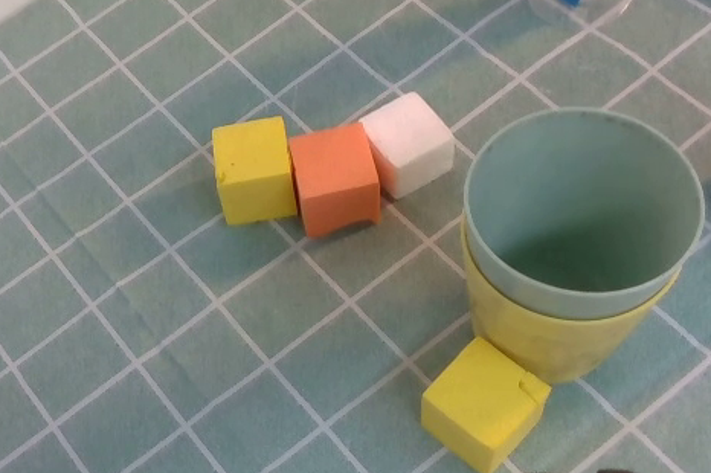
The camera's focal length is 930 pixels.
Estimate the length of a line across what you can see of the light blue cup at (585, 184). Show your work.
Physical size ≈ 7.6 cm
Edges: (585, 110), (585, 319)
Size in pixels = 319 - 110 = 209 px
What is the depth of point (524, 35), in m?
0.505
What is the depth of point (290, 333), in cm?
44.3
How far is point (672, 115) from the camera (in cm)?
46.3
